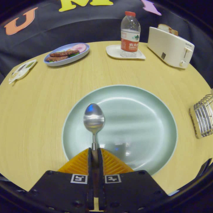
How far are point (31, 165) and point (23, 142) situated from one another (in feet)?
0.244

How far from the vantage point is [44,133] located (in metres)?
0.169

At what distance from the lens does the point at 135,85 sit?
233 mm

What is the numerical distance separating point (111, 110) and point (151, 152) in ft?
0.413

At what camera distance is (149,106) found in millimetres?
188

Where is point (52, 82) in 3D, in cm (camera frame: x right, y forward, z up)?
(-16.7, 25.3, 8.6)

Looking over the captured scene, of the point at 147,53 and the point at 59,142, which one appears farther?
the point at 147,53

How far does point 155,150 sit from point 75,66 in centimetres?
35.6

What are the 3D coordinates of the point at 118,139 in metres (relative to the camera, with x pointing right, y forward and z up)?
(0.022, 0.162, -0.067)

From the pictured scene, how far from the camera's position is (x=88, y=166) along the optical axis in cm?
8.3

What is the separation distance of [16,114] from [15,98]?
0.293ft

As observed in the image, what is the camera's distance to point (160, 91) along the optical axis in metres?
0.221

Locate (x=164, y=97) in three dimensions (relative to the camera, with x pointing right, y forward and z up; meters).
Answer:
(0.150, 0.212, 0.027)

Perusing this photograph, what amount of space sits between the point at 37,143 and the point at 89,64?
12.21 inches

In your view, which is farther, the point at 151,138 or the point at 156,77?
the point at 156,77

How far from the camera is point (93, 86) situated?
234 millimetres

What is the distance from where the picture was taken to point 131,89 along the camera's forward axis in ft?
0.638

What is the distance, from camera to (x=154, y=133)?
0.162 metres

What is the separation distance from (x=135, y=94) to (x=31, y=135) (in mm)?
262

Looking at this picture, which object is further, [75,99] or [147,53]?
[147,53]

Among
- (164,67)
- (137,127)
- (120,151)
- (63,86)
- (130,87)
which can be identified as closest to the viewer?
(120,151)

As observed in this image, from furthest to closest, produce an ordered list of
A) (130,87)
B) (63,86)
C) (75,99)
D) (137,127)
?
(63,86)
(75,99)
(130,87)
(137,127)

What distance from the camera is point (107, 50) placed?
0.325m
